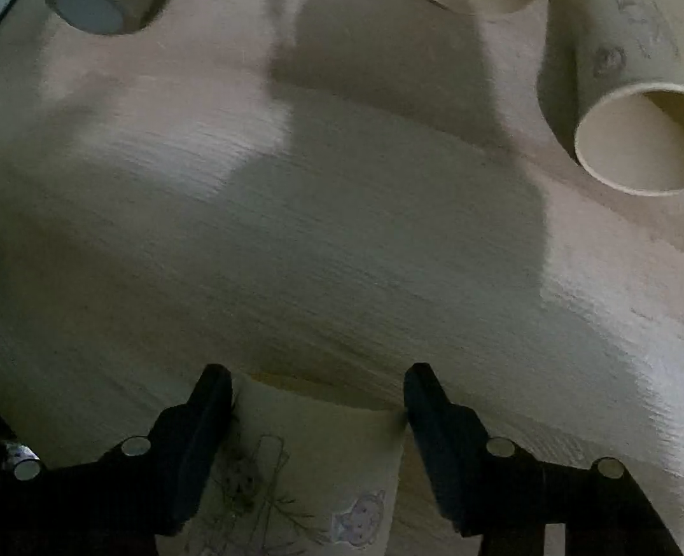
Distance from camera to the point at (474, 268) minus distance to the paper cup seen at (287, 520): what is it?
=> Around 7 centimeters.
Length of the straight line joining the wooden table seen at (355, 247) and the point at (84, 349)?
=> Around 15 centimeters.
